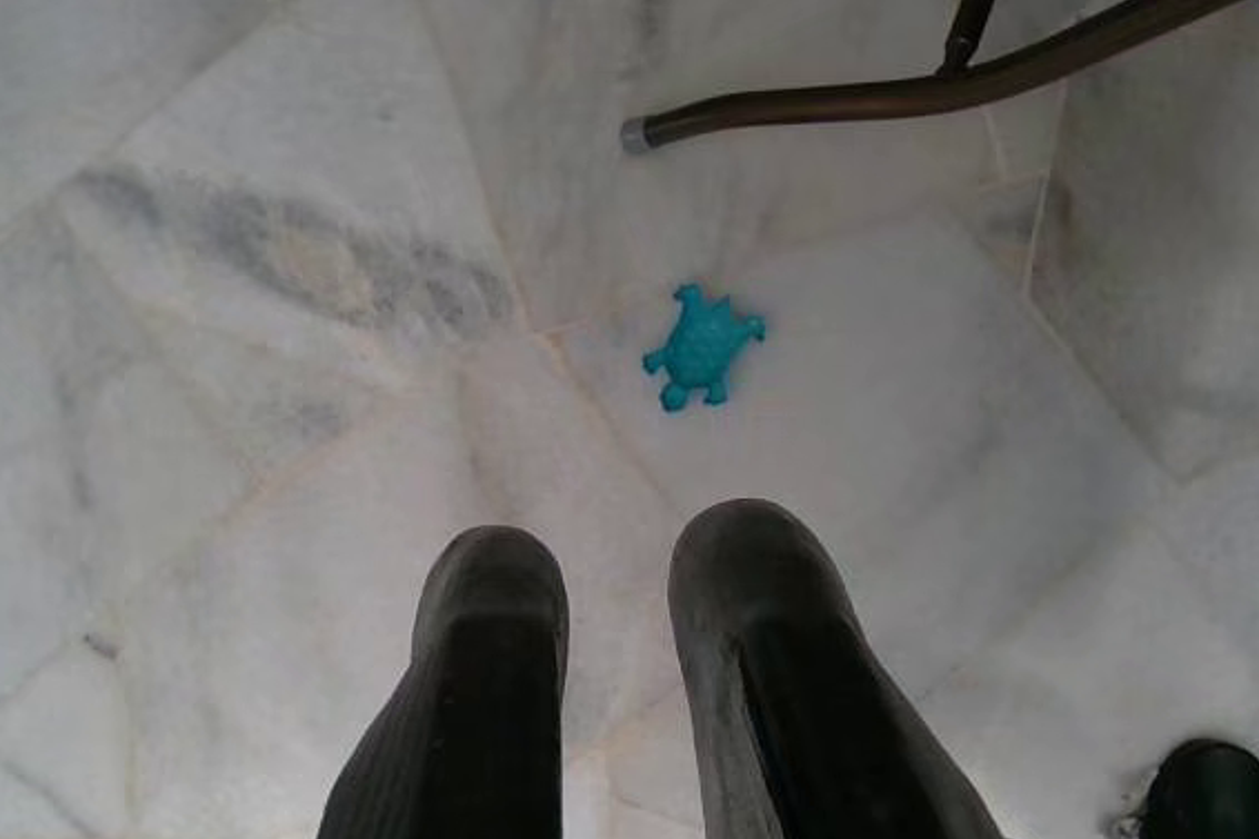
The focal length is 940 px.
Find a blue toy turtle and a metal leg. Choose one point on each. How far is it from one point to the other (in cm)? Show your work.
Blue toy turtle: pixel (701, 343), depth ≈ 68.5 cm
Metal leg: pixel (910, 92), depth ≈ 53.8 cm
Offset across the image ≈ 15.3 cm
Depth offset = 68.5 - 53.8 = 14.7 cm
Total distance = sqrt(offset across the image^2 + depth offset^2) = sqrt(15.3^2 + 14.7^2) = 21.2 cm
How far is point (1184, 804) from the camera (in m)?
0.631
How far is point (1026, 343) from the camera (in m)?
0.654
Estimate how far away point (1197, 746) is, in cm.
63.9
